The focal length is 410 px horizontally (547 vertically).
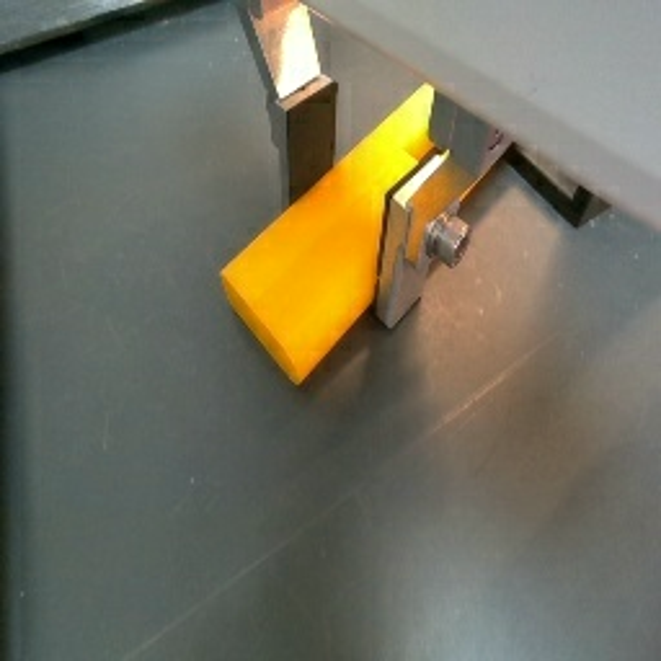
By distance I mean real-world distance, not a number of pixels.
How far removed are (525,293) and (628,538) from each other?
0.065m

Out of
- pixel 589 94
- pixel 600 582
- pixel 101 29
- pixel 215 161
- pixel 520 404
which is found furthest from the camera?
pixel 101 29

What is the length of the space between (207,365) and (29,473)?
0.184 feet

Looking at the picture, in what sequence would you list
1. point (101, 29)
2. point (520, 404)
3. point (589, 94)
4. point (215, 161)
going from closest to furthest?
point (589, 94)
point (520, 404)
point (215, 161)
point (101, 29)

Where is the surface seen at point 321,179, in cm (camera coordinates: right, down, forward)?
(0.0, -4.2, 14.7)

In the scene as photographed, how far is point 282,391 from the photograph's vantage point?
12.9cm

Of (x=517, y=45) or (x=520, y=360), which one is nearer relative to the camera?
(x=517, y=45)

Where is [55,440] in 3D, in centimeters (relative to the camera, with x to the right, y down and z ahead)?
(-8.2, 2.5, 12.3)

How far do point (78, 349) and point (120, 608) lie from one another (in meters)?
0.068

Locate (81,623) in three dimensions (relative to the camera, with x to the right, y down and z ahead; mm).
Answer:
(-60, 54, 100)

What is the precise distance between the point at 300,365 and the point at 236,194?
0.264ft

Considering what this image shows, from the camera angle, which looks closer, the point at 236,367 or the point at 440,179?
the point at 440,179

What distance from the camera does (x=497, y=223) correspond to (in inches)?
6.38

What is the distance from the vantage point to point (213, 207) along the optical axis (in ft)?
0.556

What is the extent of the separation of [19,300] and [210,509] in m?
0.100

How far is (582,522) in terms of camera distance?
109 mm

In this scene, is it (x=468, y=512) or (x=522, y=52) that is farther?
(x=468, y=512)

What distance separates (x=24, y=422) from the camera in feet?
0.413

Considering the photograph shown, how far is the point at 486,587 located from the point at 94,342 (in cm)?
13.5

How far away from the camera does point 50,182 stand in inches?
7.08

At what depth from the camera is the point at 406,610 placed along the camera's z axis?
0.100m

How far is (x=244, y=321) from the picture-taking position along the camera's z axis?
0.139 meters

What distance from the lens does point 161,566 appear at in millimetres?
106
